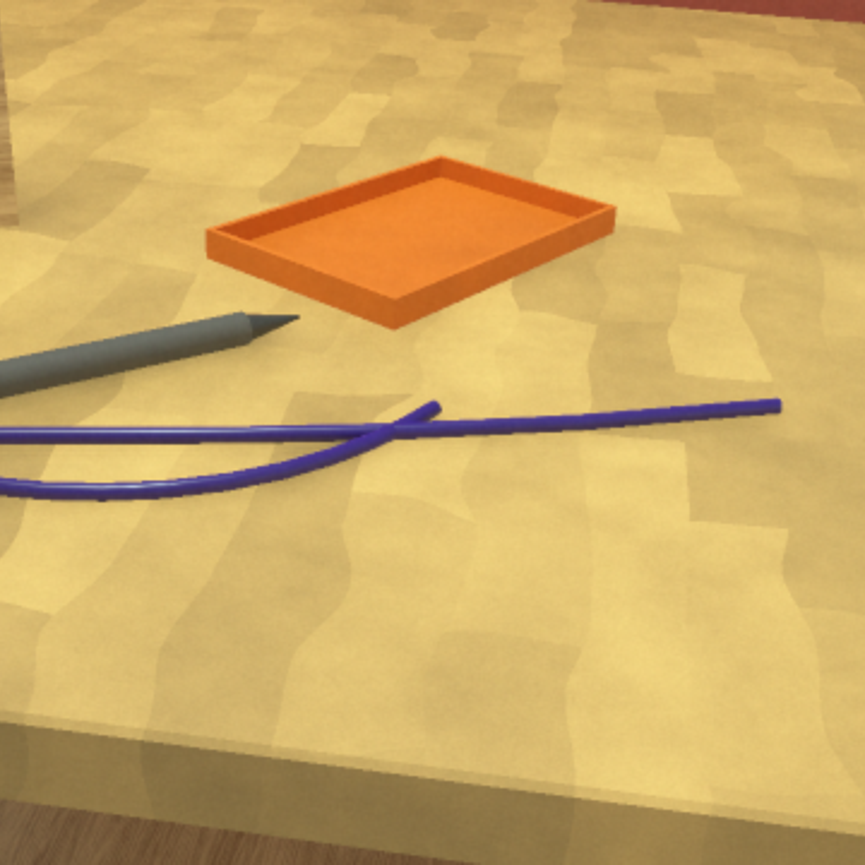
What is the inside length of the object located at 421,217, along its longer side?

16.3 cm

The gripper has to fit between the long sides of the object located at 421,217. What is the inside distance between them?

10.5 cm

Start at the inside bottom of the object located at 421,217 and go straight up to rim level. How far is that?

1.1 cm

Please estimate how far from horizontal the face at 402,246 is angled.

0°

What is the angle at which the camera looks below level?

28°

